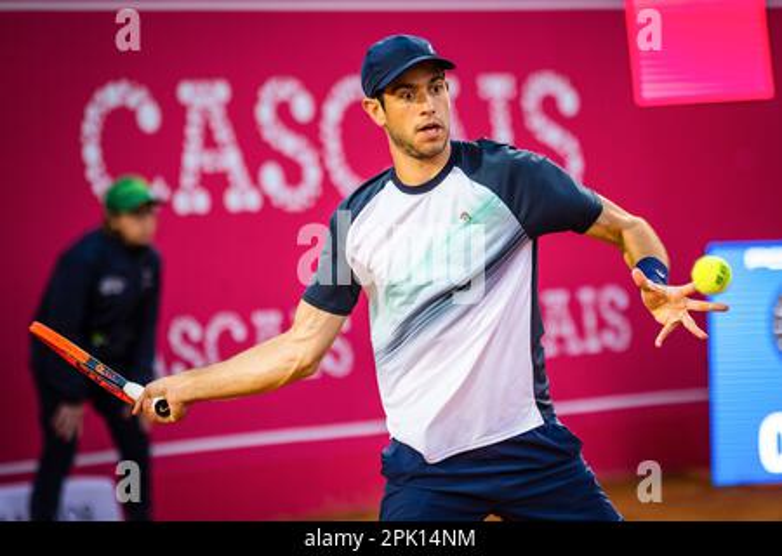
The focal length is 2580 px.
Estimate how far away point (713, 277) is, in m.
6.480
